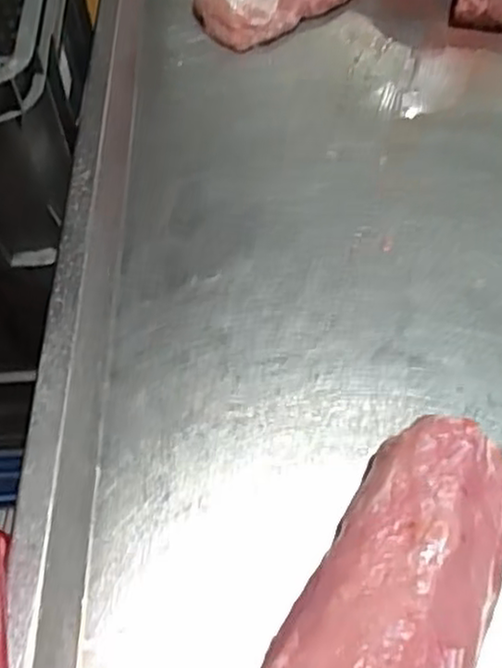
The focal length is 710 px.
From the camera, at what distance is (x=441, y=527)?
480mm

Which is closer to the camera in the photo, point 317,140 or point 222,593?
point 222,593

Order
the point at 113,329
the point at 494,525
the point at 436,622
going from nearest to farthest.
the point at 436,622, the point at 494,525, the point at 113,329

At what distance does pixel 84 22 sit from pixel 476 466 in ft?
2.009

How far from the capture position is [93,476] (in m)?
0.551

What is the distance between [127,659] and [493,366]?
1.180 ft

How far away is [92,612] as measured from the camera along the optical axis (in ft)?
1.677

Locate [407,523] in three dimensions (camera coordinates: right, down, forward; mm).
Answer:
(104, 124, 484)

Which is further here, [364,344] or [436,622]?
[364,344]

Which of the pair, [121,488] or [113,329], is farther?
[113,329]

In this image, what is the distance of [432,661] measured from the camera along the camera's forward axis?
1.437ft

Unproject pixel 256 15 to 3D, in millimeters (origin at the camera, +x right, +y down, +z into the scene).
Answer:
(6, -377, 812)

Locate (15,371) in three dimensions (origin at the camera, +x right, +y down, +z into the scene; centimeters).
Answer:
(-31.2, 4.8, 97.0)

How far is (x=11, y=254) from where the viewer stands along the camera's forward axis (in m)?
0.749

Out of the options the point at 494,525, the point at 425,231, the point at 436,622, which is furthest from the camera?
the point at 425,231

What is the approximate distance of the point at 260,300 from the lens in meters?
0.641

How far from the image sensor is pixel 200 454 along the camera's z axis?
1.855ft

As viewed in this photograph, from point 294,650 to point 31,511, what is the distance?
0.206 metres

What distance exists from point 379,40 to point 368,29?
0.022 m

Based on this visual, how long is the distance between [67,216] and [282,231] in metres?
0.203

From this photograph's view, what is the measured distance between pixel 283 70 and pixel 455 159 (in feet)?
0.744

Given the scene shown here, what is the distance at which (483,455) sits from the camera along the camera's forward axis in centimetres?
51.9

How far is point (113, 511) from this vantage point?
54.2cm
